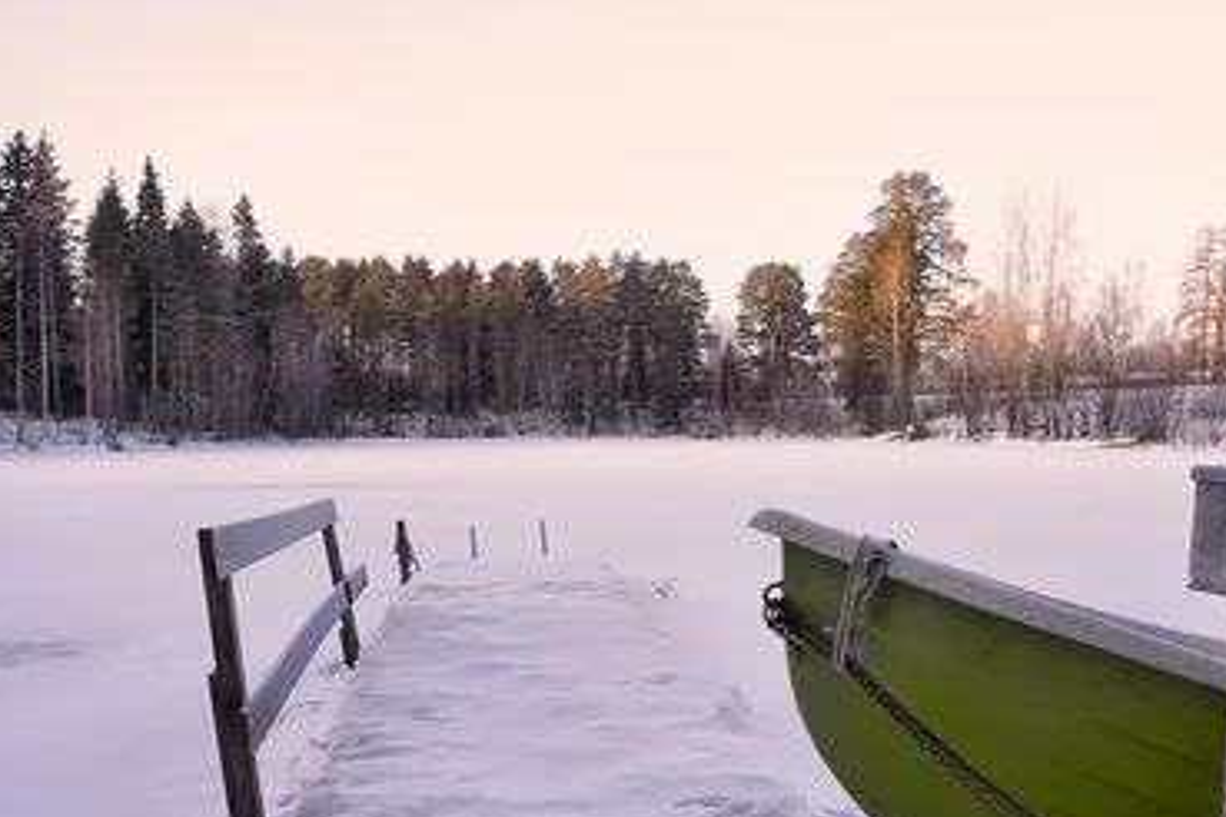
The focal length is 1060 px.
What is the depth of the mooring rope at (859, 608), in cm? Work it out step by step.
Opposite edges: (882, 537), (834, 667)
True size ≈ 35.6 cm
Size in the image = √((882 − 834)² + (667 − 537)²) = 139 px
Depth = focal length × true size / size in the image = 1060 × 35.6 / 139 = 271.5 cm
